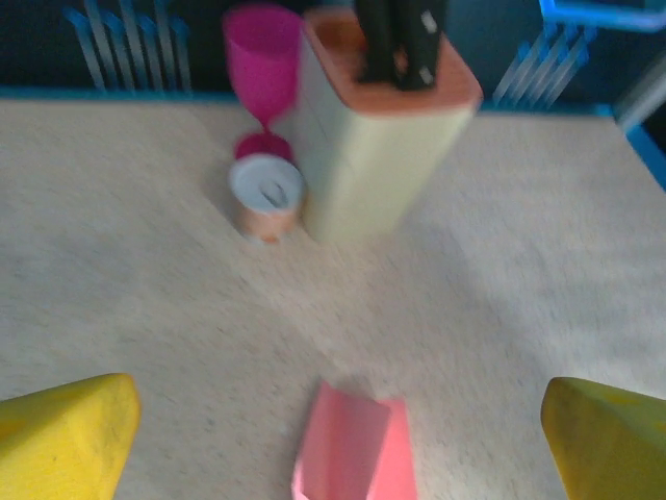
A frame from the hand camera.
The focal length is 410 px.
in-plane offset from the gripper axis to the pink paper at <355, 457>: right by 0.014 m, down by 0.229 m
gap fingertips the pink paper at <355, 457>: 0.273 m
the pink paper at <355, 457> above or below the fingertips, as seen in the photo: below
